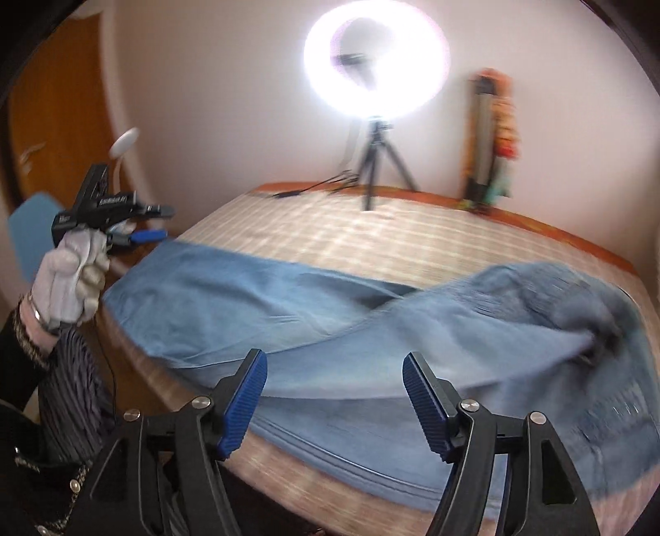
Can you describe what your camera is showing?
A pair of blue jeans lies on a checked, light-coloured surface in front of a lit ring light on a stand, with a gloved hand holding a black gripper device at the left.
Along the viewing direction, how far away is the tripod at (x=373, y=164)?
roughly 50.0 centimeters
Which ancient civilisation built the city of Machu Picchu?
The Inca built Machu Picchu.
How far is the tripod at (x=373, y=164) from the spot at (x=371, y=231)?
roughly 16.4 centimeters
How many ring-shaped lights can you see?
There is one ring-shaped light.
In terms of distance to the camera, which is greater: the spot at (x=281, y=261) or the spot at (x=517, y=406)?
the spot at (x=281, y=261)
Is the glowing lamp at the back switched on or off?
Switched on
